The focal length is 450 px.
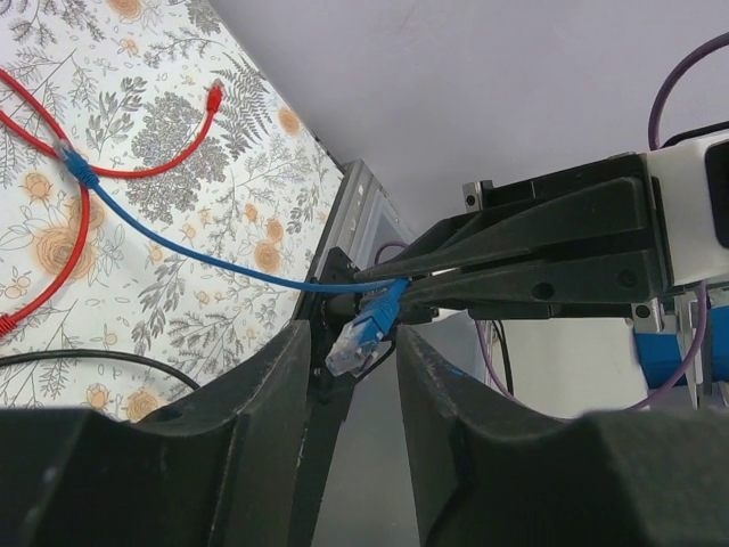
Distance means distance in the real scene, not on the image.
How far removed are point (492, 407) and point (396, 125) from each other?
0.654 meters

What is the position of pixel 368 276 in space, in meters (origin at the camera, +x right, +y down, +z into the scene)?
(0.006, -0.001, 0.203)

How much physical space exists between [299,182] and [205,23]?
0.221 metres

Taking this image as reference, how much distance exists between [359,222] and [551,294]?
53.3cm

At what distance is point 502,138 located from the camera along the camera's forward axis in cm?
66.0

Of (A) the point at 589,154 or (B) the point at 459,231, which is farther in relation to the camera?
(A) the point at 589,154

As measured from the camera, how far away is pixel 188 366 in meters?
0.418

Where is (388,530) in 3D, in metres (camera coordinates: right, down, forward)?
(0.045, 0.344, 0.603)

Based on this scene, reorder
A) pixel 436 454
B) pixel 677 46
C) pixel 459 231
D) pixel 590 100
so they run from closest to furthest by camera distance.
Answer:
pixel 436 454, pixel 459 231, pixel 677 46, pixel 590 100

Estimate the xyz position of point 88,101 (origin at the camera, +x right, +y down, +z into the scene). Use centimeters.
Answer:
(-24.0, -15.7, 39.6)

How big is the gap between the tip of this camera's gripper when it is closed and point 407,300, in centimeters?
5.9

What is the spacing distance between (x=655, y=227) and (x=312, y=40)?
544mm

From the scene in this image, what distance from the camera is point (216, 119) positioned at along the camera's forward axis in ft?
1.696

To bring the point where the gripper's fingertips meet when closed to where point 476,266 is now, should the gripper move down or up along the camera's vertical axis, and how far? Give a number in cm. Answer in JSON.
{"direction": "up", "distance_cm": 2.3}

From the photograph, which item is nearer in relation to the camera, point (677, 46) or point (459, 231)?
point (459, 231)

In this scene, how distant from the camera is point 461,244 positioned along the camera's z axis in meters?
0.201

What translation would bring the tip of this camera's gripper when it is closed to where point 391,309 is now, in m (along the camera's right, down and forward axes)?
(0.015, -0.005, 0.028)

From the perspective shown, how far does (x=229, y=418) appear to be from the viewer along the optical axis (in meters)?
0.070

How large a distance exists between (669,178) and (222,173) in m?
0.437

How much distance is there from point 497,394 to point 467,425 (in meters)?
0.024

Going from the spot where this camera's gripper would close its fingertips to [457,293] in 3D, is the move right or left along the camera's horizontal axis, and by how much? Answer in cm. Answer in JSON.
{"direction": "right", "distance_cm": 4.7}

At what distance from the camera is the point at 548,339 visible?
8.391 feet

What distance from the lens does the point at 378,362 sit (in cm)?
65.0

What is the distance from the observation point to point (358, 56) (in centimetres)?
60.3

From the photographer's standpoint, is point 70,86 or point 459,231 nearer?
point 459,231

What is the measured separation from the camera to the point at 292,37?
59.8 centimetres

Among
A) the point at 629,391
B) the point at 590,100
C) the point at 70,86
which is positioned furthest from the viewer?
the point at 629,391
